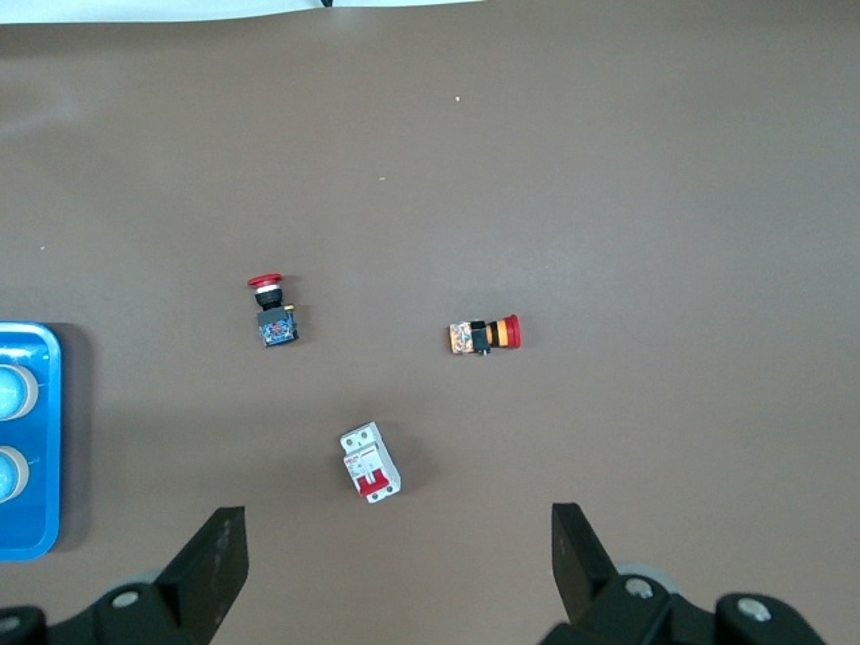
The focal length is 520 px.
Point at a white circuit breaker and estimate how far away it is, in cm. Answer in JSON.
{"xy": [368, 462], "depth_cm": 53.5}
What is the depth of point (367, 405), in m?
0.600
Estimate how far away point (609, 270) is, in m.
0.601
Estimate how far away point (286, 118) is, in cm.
60.4
